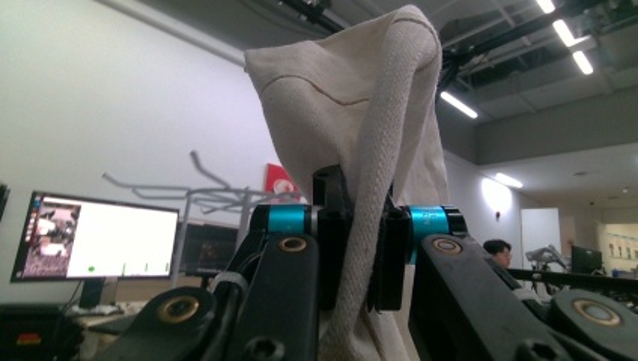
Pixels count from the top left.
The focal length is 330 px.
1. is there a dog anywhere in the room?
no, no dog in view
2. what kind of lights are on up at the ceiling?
long white strip lights
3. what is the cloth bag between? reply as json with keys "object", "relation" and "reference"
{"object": "cloth bag", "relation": "between", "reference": "gripper jaws"}
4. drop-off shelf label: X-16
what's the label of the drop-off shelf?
the drop-off shelf label is X-16.
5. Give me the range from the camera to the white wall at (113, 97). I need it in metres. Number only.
2.75
